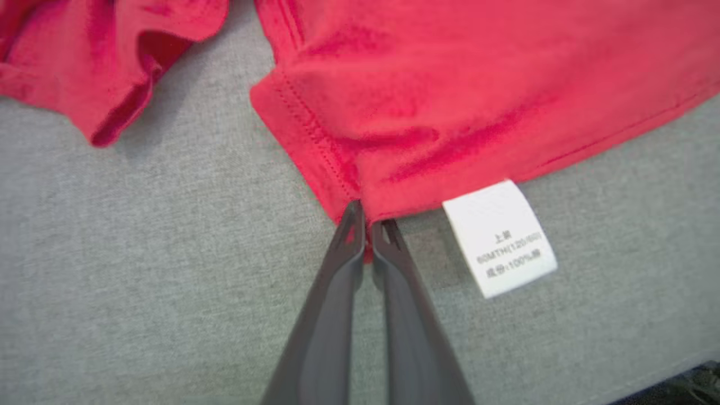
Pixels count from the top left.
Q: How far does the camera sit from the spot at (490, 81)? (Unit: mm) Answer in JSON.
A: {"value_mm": 120}
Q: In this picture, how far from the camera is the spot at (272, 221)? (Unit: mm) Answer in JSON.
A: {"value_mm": 114}
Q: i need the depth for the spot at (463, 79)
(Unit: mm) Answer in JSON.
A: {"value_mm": 120}
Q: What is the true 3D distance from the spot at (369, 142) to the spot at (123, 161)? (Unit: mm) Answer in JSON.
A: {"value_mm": 110}
